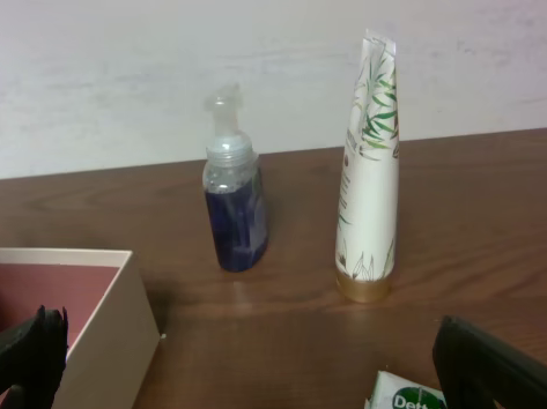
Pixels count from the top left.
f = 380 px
**In terms of the image's left and right, which way does the bottle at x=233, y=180 go to reach the small green-and-white Dettol packet?**
right

**Would getting the small green-and-white Dettol packet to the bottle involve moving it closer to the camera or farther from the camera?**
farther

**If the robot picked up the bottle, which way would it have to carry it in the image to reach the small green-and-white Dettol packet, down or up?**
down

